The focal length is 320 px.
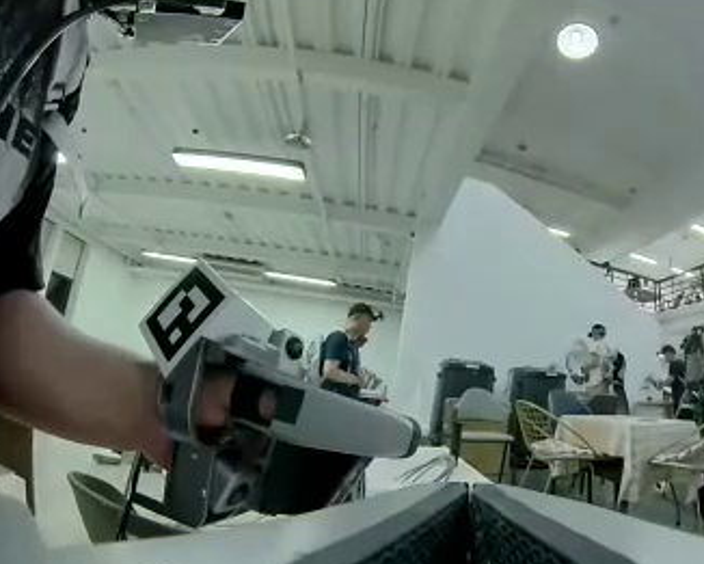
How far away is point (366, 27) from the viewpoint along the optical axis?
1.699 meters

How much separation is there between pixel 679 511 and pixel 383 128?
3.417 metres

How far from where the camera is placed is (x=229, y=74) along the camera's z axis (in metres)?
2.071

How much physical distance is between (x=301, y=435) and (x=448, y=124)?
2.520 meters

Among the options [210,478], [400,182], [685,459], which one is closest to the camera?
[210,478]

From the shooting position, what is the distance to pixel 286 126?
2.705 m

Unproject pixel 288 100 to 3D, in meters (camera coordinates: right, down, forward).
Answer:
(-0.522, -1.320, 2.418)

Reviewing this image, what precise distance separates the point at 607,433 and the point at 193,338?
6.141ft

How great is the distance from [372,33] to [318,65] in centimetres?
37.1

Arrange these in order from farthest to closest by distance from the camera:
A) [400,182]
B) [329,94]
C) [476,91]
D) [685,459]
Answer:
[400,182] > [329,94] > [476,91] > [685,459]

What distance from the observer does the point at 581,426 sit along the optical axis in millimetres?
1446

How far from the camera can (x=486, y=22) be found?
1421 millimetres

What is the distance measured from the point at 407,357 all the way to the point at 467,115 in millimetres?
2094

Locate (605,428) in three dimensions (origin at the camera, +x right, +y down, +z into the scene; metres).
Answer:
(1.284, 0.770, 1.252)

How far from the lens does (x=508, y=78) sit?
1495 mm

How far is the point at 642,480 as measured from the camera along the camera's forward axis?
0.991 meters

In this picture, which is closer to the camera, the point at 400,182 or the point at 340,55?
the point at 340,55

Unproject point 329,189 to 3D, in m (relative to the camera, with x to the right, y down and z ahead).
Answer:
(-0.255, -0.960, 3.536)

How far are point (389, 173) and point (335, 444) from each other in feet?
10.247

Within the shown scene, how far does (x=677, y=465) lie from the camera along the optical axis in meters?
0.850

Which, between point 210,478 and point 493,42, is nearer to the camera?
point 210,478

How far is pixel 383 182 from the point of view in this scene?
3221 mm

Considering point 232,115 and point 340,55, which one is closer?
point 340,55
